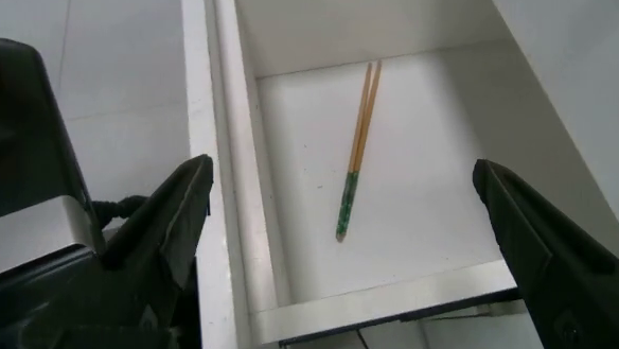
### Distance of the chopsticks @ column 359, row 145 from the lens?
0.40 meters

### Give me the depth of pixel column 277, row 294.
0.22 meters

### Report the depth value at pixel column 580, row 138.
0.20 meters

